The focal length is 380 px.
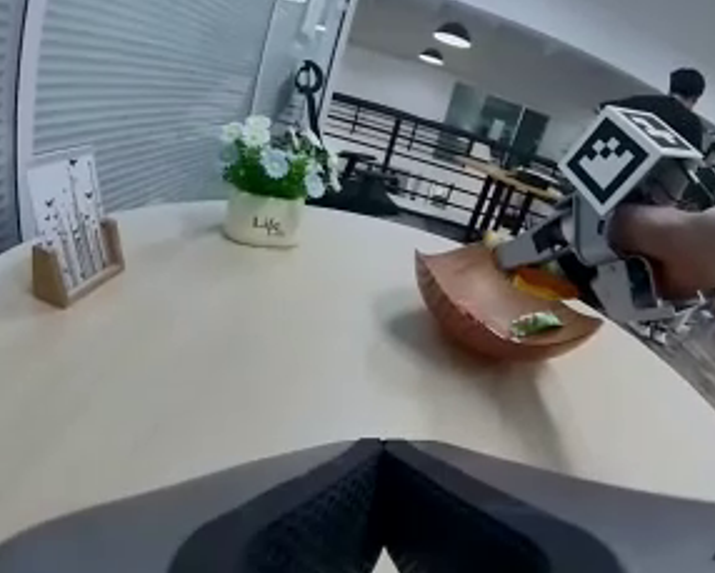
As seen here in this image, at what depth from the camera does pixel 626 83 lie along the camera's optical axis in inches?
124.64

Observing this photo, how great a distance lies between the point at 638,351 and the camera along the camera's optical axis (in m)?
0.559

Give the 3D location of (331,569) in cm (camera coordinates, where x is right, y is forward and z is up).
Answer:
(-0.7, 8.4, -7.2)

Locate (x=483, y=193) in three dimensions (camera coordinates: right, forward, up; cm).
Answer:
(117.2, 331.0, 85.6)

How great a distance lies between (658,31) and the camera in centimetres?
253.0

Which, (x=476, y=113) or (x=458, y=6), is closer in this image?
(x=458, y=6)

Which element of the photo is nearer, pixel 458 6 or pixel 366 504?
pixel 366 504

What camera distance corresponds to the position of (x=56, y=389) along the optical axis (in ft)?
0.821

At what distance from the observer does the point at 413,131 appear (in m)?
3.632

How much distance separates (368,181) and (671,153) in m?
1.929

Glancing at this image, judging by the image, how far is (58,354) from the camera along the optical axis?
0.279 metres

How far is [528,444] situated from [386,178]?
2.001 metres

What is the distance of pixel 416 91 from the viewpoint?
3.835 metres

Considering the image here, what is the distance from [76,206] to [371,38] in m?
4.233

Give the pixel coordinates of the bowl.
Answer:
(476,306)

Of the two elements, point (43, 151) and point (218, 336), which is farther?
point (43, 151)

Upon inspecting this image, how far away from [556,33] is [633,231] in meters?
3.766

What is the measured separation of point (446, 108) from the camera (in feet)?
12.671
